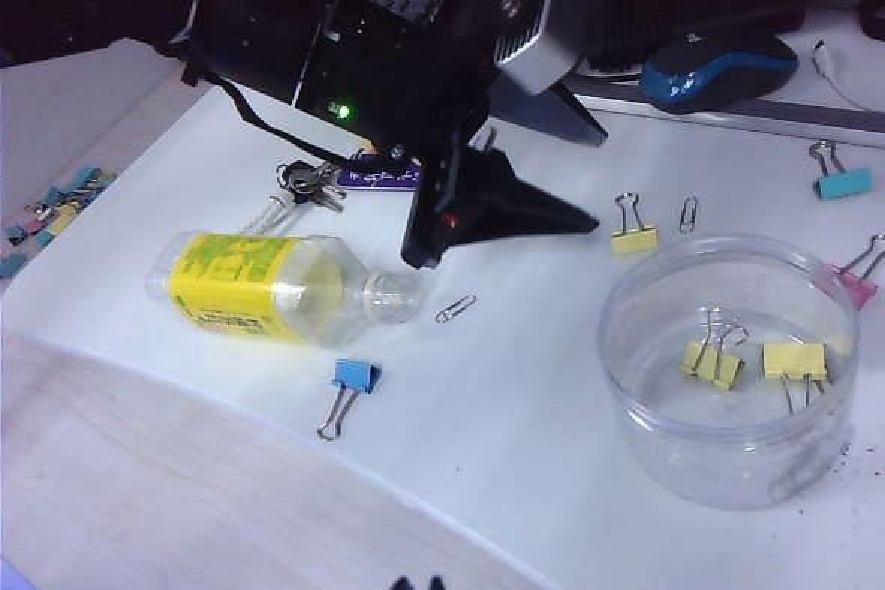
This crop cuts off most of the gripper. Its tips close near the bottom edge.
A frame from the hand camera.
Which way should I jog the tool to line it up with the blue mouse, left or right?
right
how far left or right do the fingers have to go to be in line with the blue clip located at (836, 184)
(Unit: m)
0.188 m to the right
Approach-axis distance from fingertips to the blue clip located at (836, 184), please. (Unit: m)
roughly 0.290 m
Distance the end effector must still advance to draw even with the blue mouse, in m?
roughly 0.370 m
